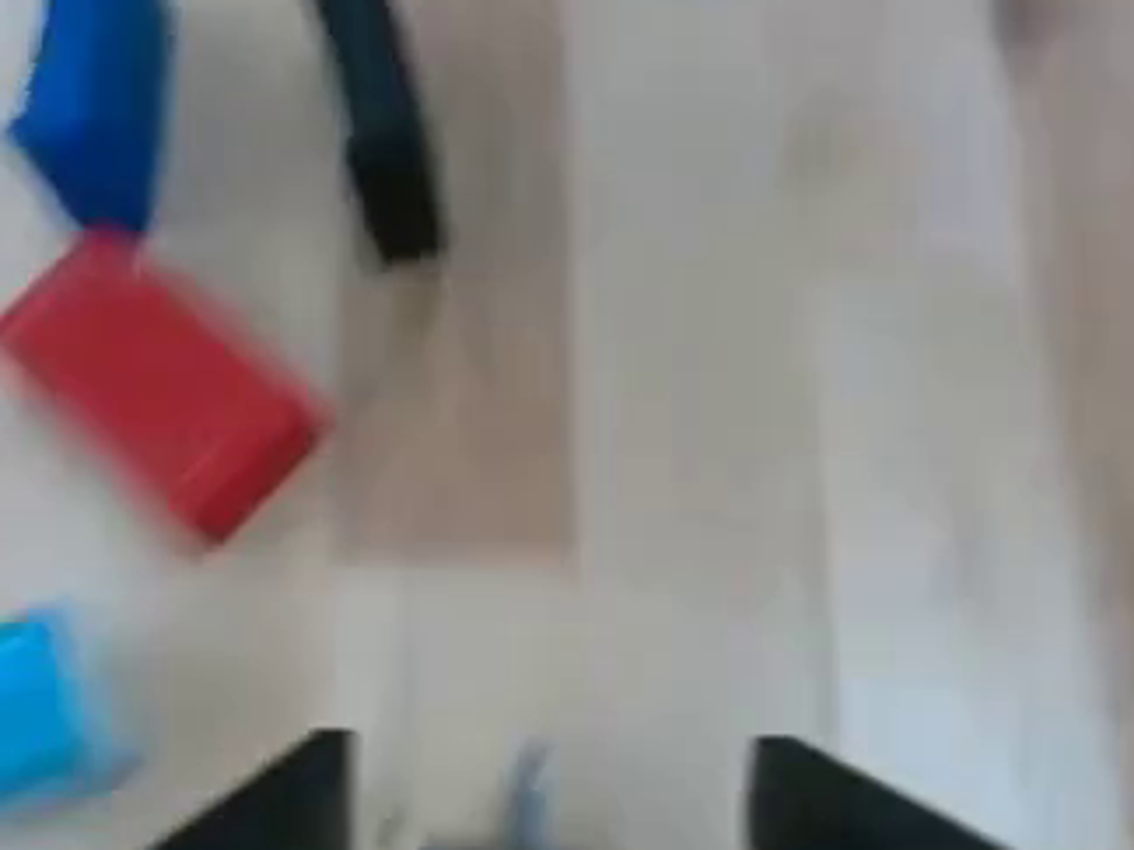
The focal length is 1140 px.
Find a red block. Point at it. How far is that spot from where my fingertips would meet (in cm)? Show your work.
Where the fingertips would meet: pixel (560, 781), depth ≈ 10.9 cm
Red block: pixel (204, 418), depth ≈ 21.0 cm
Forward = object depth - fingertip depth = 21.0 - 10.9 = 10.1 cm
Right of the fingertips ≈ -5.6 cm
Down from the fingertips ≈ -5.0 cm
Distance = sqrt(forward^2 + right^2 + down^2) = sqrt(10.1^2 + (-5.6)^2 + (-5.0)^2) = 12.6 cm
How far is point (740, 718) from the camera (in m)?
0.197
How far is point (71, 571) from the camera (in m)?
0.222
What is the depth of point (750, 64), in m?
0.235
